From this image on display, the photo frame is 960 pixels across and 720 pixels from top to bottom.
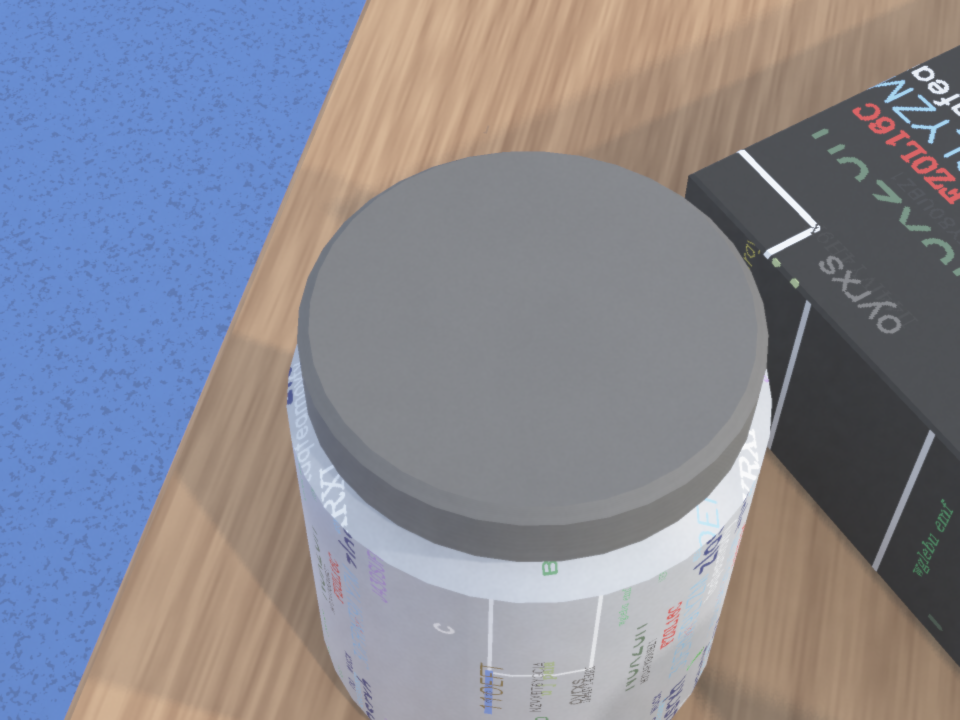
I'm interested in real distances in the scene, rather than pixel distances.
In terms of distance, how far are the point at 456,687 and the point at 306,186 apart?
168mm

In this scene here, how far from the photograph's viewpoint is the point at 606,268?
259 mm

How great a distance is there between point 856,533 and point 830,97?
0.452 feet

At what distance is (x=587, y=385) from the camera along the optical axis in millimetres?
245

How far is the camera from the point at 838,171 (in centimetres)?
33.3

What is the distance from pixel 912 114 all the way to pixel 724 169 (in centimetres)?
4.5

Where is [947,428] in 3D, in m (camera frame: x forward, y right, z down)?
(0.295, 0.087, 0.013)

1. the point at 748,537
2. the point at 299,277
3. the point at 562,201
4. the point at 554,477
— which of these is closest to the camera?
the point at 554,477

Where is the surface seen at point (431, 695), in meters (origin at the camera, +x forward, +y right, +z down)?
(0.281, -0.009, 0.060)

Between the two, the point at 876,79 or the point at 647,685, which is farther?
the point at 876,79

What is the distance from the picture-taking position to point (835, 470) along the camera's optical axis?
1.094 ft

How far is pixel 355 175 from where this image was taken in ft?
1.329

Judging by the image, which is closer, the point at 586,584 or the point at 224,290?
the point at 586,584

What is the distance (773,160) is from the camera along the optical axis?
1.098ft

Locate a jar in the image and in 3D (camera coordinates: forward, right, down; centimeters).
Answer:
(526, 440), at (23.9, 0.7, 1.2)

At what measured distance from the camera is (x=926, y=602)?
32.4 cm

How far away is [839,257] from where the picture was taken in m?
0.319

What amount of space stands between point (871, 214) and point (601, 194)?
83mm
